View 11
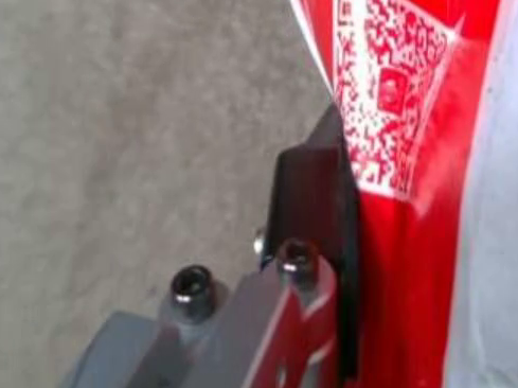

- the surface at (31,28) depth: 31.5 cm.
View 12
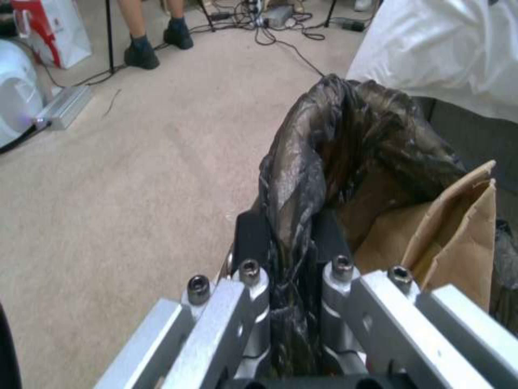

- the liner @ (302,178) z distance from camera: 12.8 cm.
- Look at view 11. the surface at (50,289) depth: 28.6 cm.
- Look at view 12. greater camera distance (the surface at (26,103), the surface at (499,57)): The surface at (26,103).
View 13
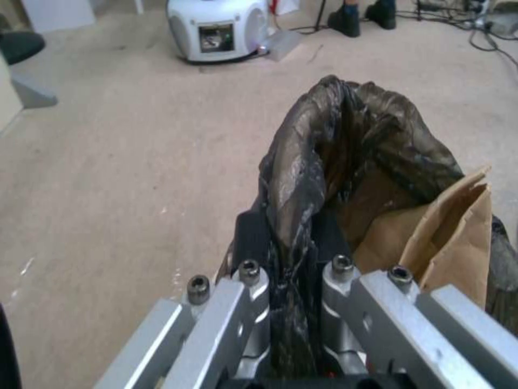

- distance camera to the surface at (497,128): 101.5 cm.
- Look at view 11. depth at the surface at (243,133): 25.6 cm.
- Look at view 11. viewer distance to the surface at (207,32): 27.1 cm.
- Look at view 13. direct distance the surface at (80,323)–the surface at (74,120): 79.4 cm.
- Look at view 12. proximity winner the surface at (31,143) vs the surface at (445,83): The surface at (445,83).
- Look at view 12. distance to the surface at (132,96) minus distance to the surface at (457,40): 69.5 cm.
